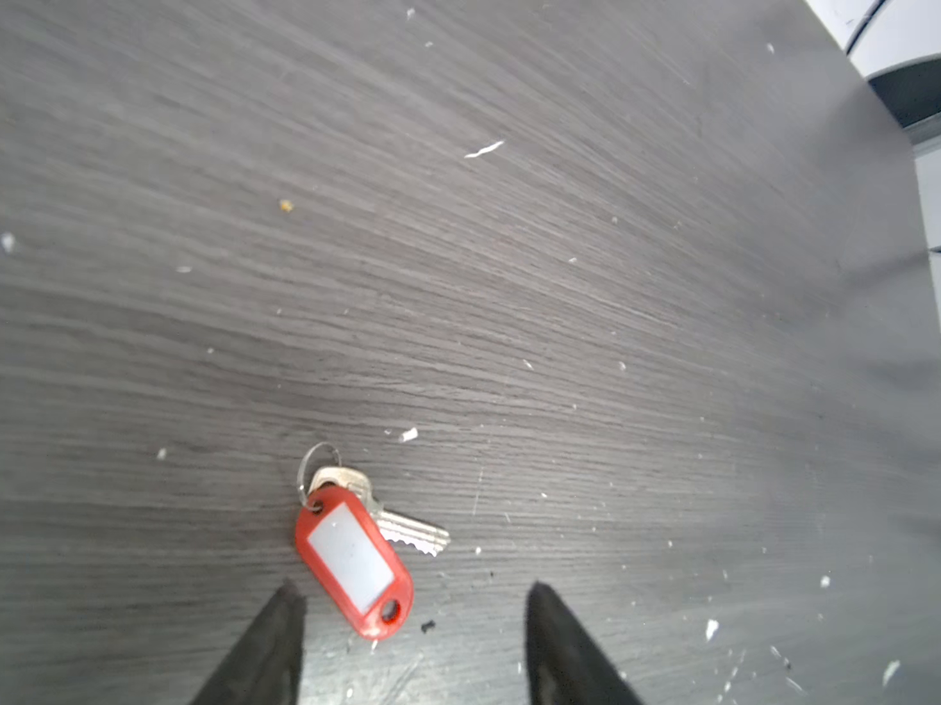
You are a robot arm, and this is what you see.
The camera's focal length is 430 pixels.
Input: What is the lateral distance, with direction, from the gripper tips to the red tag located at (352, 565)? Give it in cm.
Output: 1.5cm left
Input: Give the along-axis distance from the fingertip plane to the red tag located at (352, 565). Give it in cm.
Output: 2.5cm
